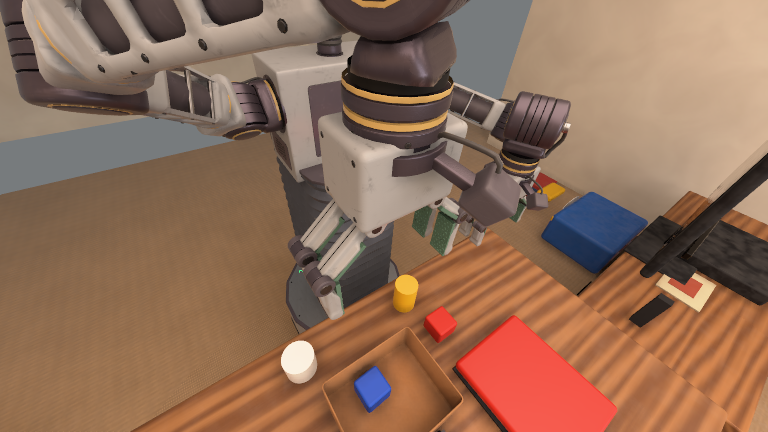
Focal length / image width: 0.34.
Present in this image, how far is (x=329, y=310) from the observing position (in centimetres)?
22.0

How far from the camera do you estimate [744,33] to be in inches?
60.65

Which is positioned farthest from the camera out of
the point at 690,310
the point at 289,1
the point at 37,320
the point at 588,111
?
the point at 588,111

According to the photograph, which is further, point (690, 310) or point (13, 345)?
point (13, 345)

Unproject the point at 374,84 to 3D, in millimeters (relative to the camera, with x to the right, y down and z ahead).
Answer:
(-5, -64, 137)

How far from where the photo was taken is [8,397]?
1247 millimetres

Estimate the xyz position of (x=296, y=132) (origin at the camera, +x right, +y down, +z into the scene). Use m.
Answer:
(-0.218, -0.208, 0.704)

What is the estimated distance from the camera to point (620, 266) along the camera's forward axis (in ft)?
4.087

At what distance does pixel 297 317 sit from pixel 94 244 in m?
1.657

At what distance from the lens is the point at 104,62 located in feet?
0.664

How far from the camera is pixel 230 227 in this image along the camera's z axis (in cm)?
205.1

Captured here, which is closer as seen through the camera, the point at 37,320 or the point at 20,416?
the point at 20,416

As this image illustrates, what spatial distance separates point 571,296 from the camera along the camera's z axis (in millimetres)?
831

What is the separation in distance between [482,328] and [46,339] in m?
2.113

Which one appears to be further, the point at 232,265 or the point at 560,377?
the point at 232,265

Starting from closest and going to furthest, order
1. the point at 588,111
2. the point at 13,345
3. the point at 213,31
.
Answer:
the point at 213,31 < the point at 13,345 < the point at 588,111

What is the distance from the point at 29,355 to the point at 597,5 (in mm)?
3939

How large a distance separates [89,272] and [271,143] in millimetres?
1760

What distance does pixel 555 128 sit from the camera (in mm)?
396

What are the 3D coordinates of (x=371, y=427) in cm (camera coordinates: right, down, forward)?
(-2.6, 43.2, 57.6)

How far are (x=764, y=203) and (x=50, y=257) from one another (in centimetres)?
442.0

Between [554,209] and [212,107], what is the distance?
8.382 ft

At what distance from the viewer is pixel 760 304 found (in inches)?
44.19
